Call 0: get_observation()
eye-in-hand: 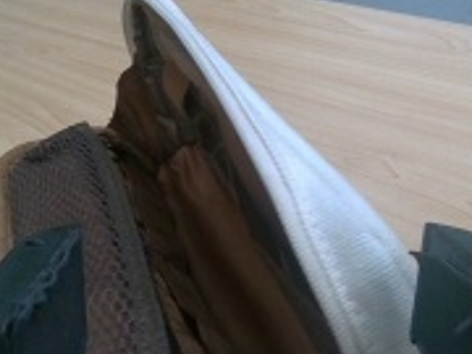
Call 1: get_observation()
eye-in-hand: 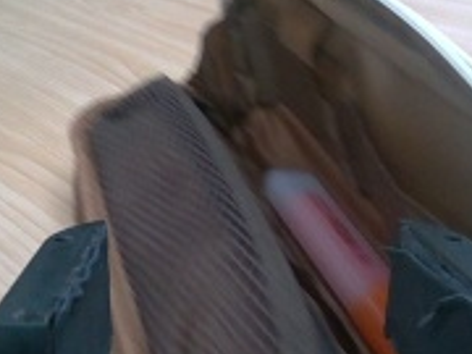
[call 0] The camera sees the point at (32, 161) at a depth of 0.26 m.
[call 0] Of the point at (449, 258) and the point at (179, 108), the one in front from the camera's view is the point at (449, 258).
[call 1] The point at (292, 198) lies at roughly 0.24 m from the camera.
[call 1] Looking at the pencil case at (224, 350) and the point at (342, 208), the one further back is the point at (342, 208).
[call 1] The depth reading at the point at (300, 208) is 0.24 m.
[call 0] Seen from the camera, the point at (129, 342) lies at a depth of 0.17 m.
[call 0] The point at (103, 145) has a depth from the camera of 0.26 m.
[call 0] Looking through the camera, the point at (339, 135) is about 0.35 m away.
